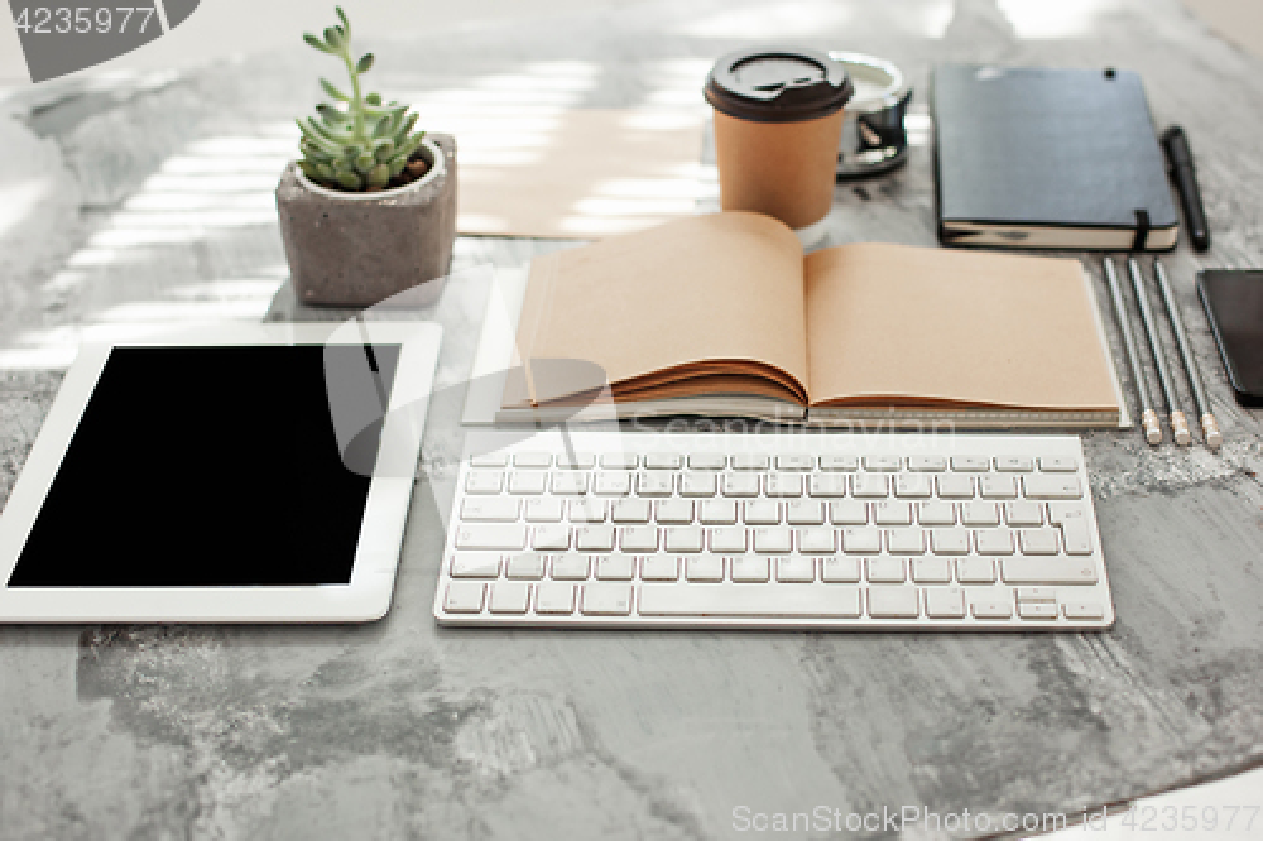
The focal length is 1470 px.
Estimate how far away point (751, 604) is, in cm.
62.6
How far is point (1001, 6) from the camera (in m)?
1.080
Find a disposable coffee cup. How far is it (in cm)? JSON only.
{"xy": [779, 132], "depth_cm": 77.2}
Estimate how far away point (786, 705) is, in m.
0.599
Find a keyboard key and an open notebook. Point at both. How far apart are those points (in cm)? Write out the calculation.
Keyboard key: at (751, 602), depth ≈ 62.7 cm
Open notebook: at (809, 334), depth ≈ 74.3 cm
Difference in the image plane ≈ 12.7 cm
Depth difference = 74.3 − 62.7 = 11.6 cm
Straight-line distance = √(difference in the image plane² + depth difference²) = √(12.7² + 11.6²) = 17.2 cm
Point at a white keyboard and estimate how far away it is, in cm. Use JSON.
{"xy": [774, 534], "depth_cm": 65.1}
